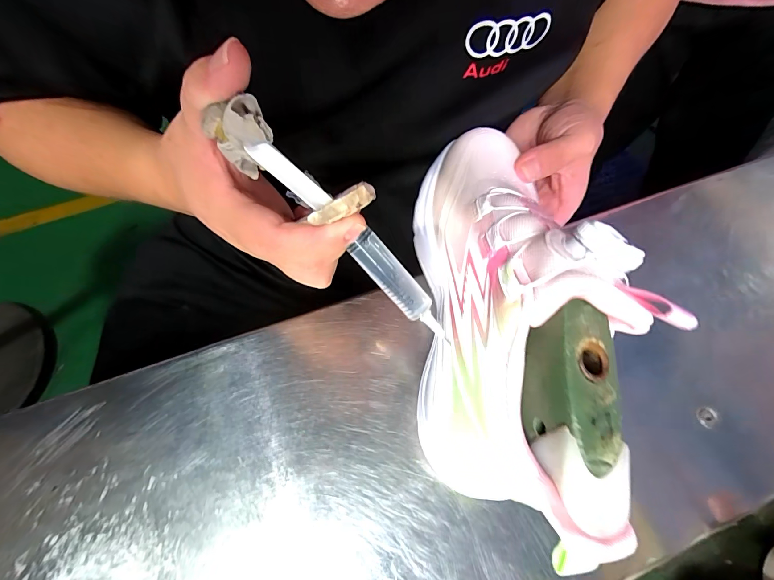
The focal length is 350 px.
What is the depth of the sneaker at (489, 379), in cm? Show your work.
Edges: (475, 129), (582, 573)
Real size parallel to the image plane ≈ 25.4 cm
Apparent size = √((582 − 475)² + (573 − 129)²) = 457 px
Distance = focal length × real size ÷ apparent size = 350 × 25.4 ÷ 457 = 19.5 cm
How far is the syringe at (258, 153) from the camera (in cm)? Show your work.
Edges: (226, 99), (438, 337)
Real size parallel to the image plane ≈ 15.7 cm
Apparent size = √((438 − 226)² + (337 − 99)²) = 319 px
Distance = focal length × real size ÷ apparent size = 350 × 15.7 ÷ 319 = 17.2 cm
